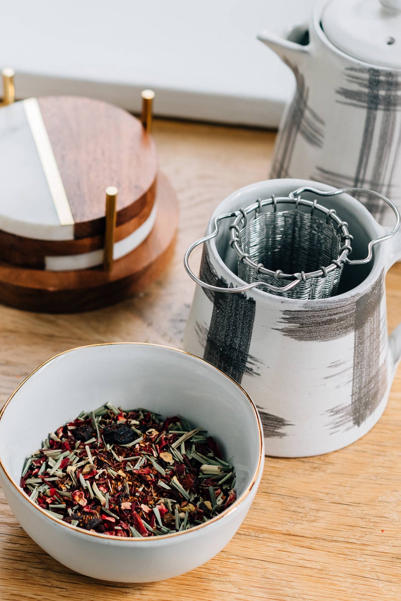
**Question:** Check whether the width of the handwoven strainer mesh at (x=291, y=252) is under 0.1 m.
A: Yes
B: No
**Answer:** A

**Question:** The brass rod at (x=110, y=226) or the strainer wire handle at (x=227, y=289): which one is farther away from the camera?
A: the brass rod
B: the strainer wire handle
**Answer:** A

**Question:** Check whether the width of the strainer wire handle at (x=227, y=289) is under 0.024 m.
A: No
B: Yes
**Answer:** A

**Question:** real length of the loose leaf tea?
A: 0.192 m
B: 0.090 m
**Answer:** B

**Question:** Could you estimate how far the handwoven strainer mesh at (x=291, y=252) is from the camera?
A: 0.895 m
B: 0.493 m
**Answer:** B

